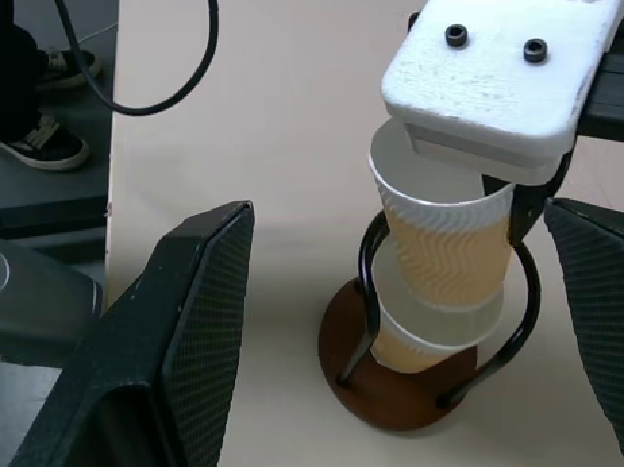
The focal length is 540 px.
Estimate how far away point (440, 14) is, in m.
0.139
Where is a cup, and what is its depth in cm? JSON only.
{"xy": [449, 228], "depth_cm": 21.7}
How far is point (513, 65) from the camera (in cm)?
12.7
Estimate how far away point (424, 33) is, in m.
0.137
